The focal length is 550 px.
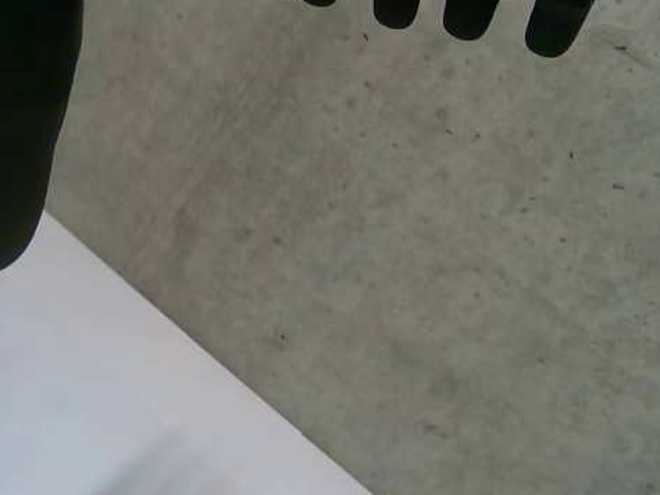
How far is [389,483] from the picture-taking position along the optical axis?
66.6 centimetres

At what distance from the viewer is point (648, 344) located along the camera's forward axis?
0.603 metres

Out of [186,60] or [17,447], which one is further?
[186,60]

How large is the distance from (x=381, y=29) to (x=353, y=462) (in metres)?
0.513

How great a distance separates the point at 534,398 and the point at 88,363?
1.550 ft

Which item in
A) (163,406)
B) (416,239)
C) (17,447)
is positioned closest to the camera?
(17,447)

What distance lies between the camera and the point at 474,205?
2.048 ft

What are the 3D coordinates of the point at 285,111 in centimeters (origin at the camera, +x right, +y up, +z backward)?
(-5.4, 16.4, -65.6)

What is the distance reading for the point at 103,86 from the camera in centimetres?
69.7

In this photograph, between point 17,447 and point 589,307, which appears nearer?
point 17,447

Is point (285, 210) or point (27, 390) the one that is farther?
point (285, 210)

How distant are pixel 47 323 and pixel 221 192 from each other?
25.5 cm

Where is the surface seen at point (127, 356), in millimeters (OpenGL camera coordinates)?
(-211, -113, -564)

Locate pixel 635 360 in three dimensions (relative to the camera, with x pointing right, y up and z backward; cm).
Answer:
(32.5, -12.0, -60.6)

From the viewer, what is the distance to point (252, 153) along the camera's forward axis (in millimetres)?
667

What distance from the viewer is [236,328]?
0.687m

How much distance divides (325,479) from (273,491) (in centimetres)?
10.3

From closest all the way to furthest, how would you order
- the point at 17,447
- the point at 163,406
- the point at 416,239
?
the point at 17,447 < the point at 163,406 < the point at 416,239

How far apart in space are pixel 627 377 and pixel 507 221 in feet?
0.678

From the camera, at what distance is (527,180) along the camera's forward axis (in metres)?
0.612

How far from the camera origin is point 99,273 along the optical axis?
674 mm

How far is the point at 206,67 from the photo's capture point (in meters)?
0.670

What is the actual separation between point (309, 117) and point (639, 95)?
35.7cm
